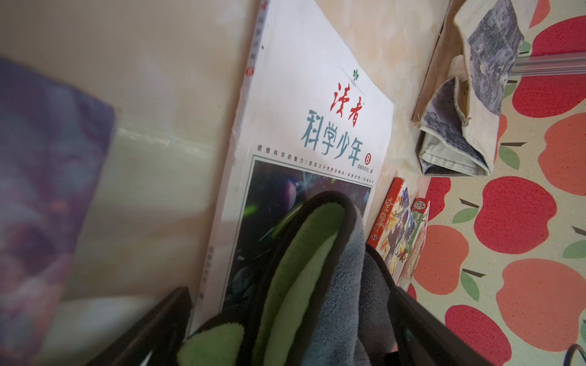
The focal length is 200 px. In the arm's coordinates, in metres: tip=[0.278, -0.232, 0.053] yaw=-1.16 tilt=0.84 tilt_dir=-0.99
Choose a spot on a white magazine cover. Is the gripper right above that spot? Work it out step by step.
White magazine cover: pixel (314, 121)
Going straight down, the gripper lands at: (241, 256)
Error right in the picture ≈ 0.065 m
Error up in the picture ≈ 0.068 m
Picture right, in the arm's axes = (cos(yaw), sin(yaw)) = (cos(-1.16), sin(-1.16)) = (0.399, -0.917)
Picture up, in the arm's axes = (-sin(yaw), cos(yaw)) = (0.917, 0.399)
Move = error right × picture right + error up × picture up = 0.065 × (0.399, -0.917) + 0.068 × (0.917, 0.399) = (0.088, -0.032) m
New position = tip + move = (0.278, -0.232) + (0.088, -0.032) = (0.366, -0.264) m
Length of the move = √(0.088² + (-0.032)²) = 0.094 m
Lined up (within 0.02 m)? 0.094 ≥ 0.02, so no
